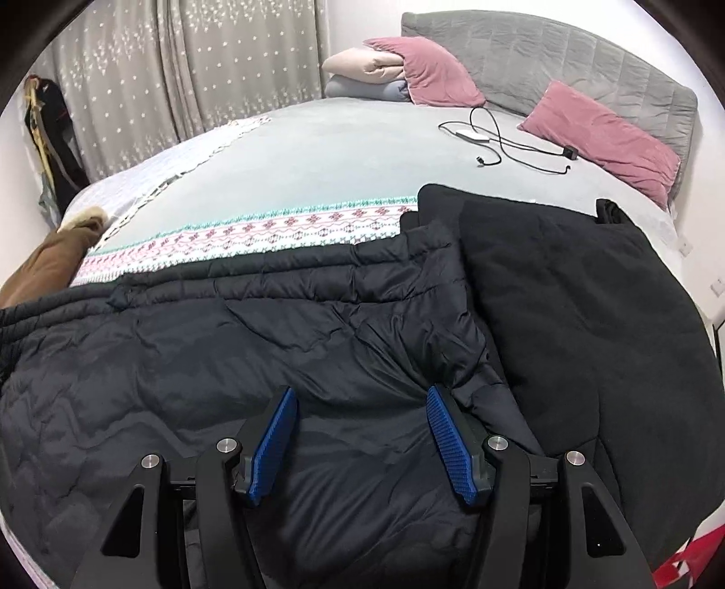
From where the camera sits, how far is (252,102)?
1.61m

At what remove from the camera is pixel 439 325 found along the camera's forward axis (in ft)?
0.44

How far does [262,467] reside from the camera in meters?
0.07

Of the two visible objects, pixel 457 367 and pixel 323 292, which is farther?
pixel 323 292

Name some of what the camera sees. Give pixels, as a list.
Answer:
- black garment [588,317]

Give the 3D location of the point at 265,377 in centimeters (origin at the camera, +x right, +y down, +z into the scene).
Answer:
(-5.3, 3.1, 14.0)

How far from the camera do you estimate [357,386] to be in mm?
130

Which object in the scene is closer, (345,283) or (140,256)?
(345,283)

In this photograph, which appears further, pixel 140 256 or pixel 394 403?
pixel 140 256

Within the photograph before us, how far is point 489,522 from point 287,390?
3.50 inches

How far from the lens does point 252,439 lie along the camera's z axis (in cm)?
7.7

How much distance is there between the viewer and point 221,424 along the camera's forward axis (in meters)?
0.13

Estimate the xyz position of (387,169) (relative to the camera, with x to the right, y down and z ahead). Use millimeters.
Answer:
(38, -249, 411)

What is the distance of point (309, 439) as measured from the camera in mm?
119

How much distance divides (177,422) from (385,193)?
1.172 ft

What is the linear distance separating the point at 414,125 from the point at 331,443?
31.75 inches

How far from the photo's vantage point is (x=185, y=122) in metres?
1.38

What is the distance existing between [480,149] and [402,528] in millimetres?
688
